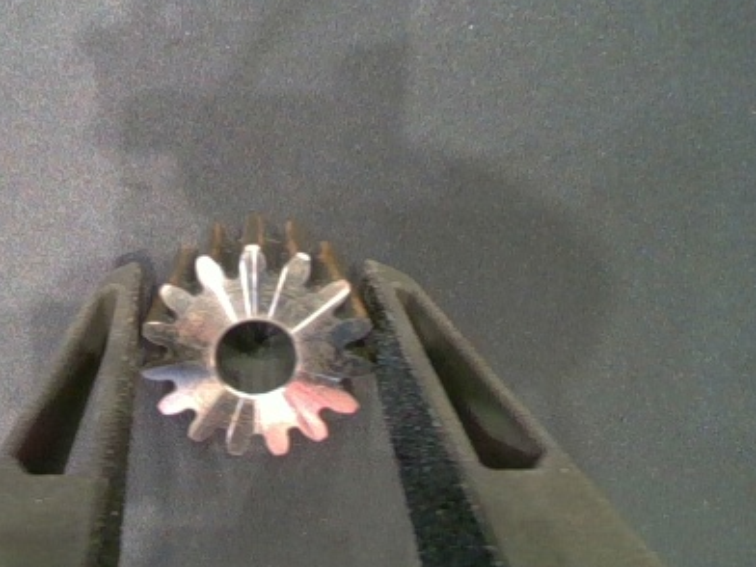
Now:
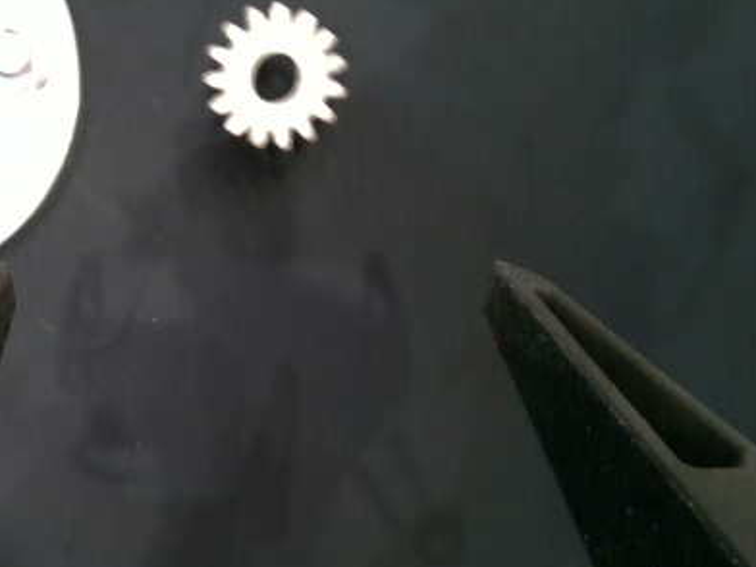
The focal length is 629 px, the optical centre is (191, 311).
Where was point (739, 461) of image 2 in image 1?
on the gripper
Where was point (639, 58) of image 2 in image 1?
out of view
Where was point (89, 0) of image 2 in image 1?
out of view
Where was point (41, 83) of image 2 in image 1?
out of view
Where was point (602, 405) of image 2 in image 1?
on the gripper
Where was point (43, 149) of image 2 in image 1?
out of view
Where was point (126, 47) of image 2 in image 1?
out of view
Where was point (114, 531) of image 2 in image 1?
out of view
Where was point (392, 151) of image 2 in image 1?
out of view
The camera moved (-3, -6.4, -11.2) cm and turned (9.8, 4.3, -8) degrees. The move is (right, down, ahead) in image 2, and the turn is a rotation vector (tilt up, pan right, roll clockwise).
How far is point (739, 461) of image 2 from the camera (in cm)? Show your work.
Same point in image 1: it moves with the camera, so can't triangulate
Estimated depth ≈ 7.9 cm
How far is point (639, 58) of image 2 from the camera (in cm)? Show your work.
Same point in image 1: out of view, so can't triangulate
Estimated depth ≈ 20.6 cm
